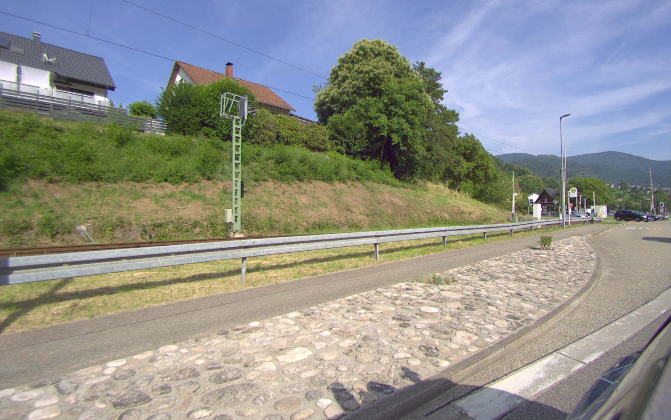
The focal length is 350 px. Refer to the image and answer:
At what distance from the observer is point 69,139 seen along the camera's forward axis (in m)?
18.0

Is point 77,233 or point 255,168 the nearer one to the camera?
point 77,233

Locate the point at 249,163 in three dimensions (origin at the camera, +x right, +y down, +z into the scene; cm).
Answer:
(-576, -286, 2441)

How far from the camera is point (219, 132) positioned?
25.7m

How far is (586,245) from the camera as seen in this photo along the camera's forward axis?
13267mm

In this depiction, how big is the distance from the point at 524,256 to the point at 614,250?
552 centimetres

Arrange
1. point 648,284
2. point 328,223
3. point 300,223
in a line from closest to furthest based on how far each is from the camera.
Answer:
point 648,284, point 300,223, point 328,223

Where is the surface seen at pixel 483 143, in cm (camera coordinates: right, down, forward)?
(2090, -827, 4764)

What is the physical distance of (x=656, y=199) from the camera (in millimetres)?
61476

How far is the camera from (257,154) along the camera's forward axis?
86.1 ft

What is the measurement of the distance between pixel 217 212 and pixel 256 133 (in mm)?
11085

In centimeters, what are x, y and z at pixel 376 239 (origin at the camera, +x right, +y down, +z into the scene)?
(120, 83, 904)

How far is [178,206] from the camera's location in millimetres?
17796

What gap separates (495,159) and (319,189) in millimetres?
32717

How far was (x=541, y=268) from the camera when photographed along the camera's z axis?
309 inches

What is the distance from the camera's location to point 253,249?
6.37 m

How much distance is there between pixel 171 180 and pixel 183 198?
193 centimetres

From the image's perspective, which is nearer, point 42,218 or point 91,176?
point 42,218

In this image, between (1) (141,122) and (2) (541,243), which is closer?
(2) (541,243)

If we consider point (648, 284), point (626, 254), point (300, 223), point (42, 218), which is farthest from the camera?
point (300, 223)

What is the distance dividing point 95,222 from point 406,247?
12.7 m

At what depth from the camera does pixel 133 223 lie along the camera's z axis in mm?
15418

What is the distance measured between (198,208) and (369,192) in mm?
14486
